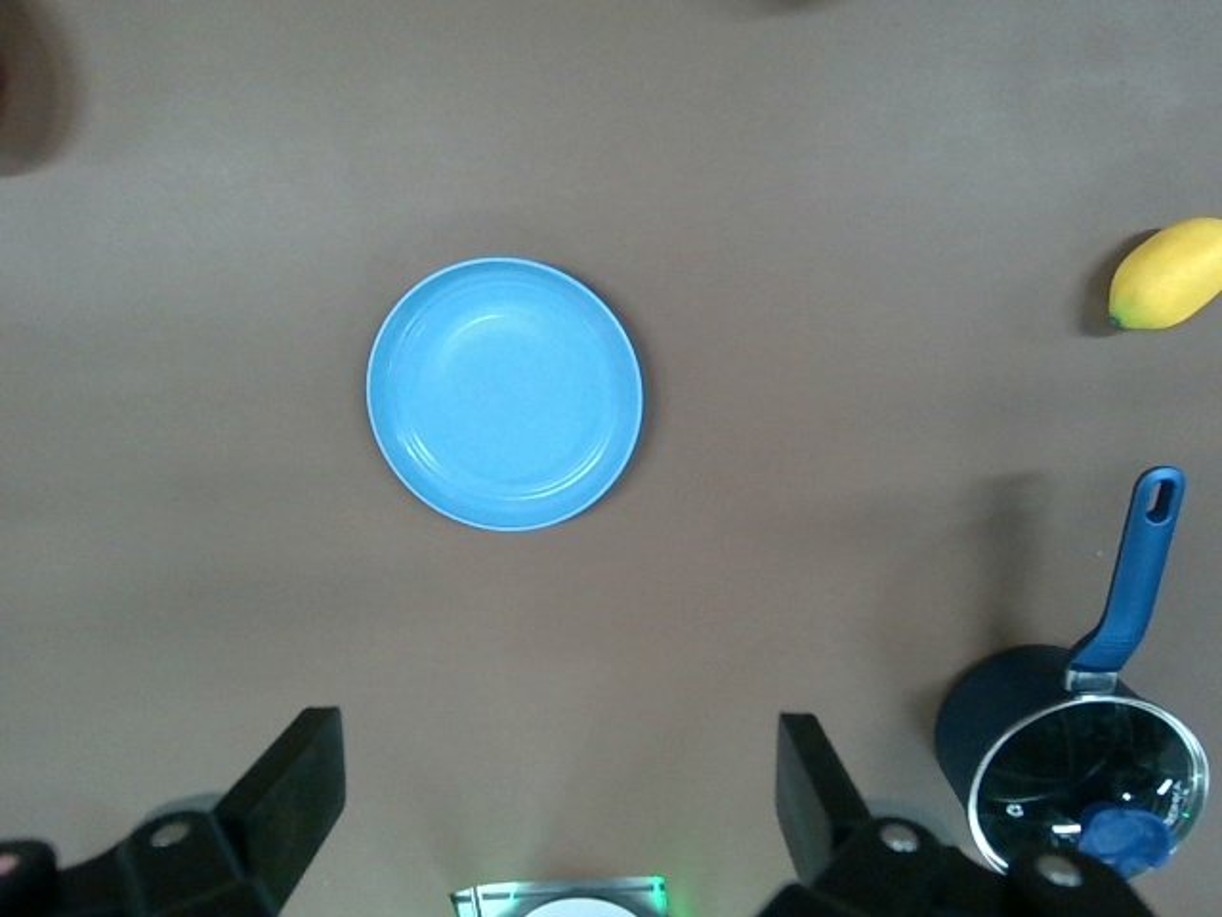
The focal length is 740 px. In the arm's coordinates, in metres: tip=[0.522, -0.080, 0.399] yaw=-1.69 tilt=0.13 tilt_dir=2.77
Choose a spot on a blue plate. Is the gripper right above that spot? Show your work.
Blue plate: pixel (506, 400)
Going straight down, the gripper lands at: (613, 413)
Error right in the picture ≈ -0.080 m
Error up in the picture ≈ 0.010 m
Picture right, in the arm's axes = (cos(yaw), sin(yaw)) = (cos(-1.69), sin(-1.69)) = (-0.119, -0.993)
Picture up, in the arm's axes = (-sin(yaw), cos(yaw)) = (0.993, -0.119)
Move = error right × picture right + error up × picture up = -0.080 × (-0.119, -0.993) + 0.010 × (0.993, -0.119) = (0.019, 0.078) m
Target = tip + move = (0.522, -0.080) + (0.019, 0.078) = (0.541, -0.002) m
Distance to move = √(0.019² + 0.078²) = 0.080 m
Lined up (within 0.02 m)? 0.080 ≥ 0.02, so no
